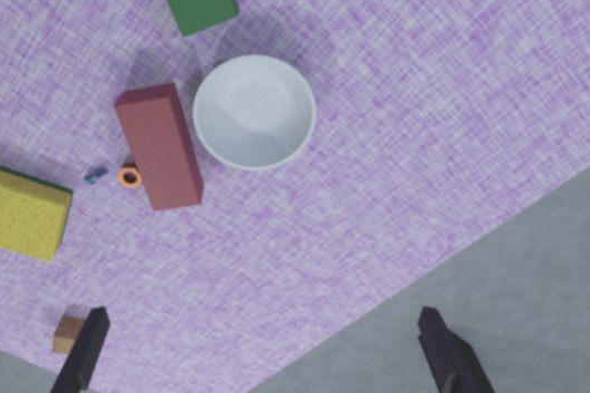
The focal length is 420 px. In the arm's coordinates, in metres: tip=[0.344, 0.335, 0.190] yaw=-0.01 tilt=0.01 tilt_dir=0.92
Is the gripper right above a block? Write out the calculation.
Block: pixel (202, 11)
Spot straight below the gripper: (258, 78)
Error right in the picture ≈ -0.035 m
Error up in the picture ≈ 0.053 m
Picture right, in the arm's axes = (cos(yaw), sin(yaw)) = (cos(-0.01), sin(-0.01)) = (1.000, -0.010)
Picture up, in the arm's axes = (-sin(yaw), cos(yaw)) = (0.010, 1.000)
Move = error right · picture right + error up · picture up = -0.035 · (1.000, -0.010) + 0.053 · (0.010, 1.000) = (-0.034, 0.053) m
Goal = tip + move = (0.344, 0.335) + (-0.034, 0.053) = (0.310, 0.388) m
Distance to move = √((-0.034)² + 0.053²) = 0.063 m
Lined up (within 0.02 m)? 0.063 ≥ 0.02, so no
